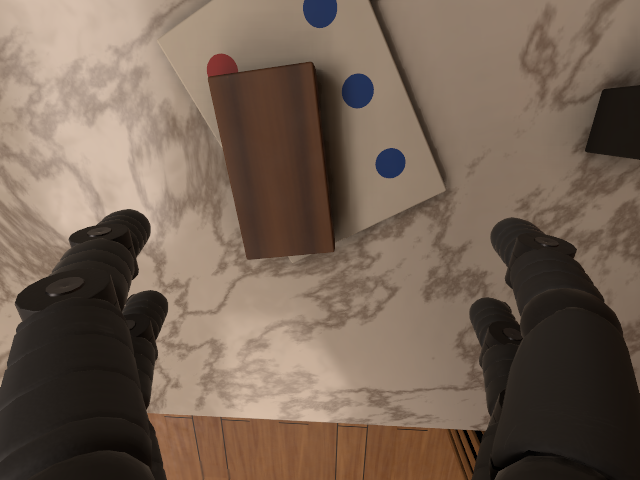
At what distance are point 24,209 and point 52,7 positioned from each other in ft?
0.62

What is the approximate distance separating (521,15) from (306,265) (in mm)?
274

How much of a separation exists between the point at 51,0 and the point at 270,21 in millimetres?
182

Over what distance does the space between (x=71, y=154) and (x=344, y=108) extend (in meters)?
0.26

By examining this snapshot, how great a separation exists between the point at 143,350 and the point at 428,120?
0.881 feet

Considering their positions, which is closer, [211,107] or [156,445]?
[156,445]

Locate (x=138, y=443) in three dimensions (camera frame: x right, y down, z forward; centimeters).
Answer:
(-2.6, 2.9, 4.6)

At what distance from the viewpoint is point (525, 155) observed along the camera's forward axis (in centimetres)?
28.6

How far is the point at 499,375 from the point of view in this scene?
0.340ft

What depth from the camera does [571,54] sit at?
25.7 centimetres

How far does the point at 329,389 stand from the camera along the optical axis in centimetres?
39.1

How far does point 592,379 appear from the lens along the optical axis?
5.1 centimetres

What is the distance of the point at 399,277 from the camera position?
1.095ft

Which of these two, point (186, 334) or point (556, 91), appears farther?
point (186, 334)

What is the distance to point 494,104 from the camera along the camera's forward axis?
27.3 cm

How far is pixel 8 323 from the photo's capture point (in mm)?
381

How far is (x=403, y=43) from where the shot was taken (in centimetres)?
26.1

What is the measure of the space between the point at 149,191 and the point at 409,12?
0.28 m

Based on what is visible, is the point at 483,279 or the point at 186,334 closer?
the point at 483,279

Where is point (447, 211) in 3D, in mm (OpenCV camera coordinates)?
(120, -27, 307)

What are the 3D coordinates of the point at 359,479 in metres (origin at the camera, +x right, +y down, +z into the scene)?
(0.216, 1.311, 1.778)

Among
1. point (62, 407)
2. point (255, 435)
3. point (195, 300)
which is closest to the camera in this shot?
point (62, 407)

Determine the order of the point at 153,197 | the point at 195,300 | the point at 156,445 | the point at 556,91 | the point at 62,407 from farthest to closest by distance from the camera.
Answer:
the point at 195,300, the point at 153,197, the point at 556,91, the point at 156,445, the point at 62,407
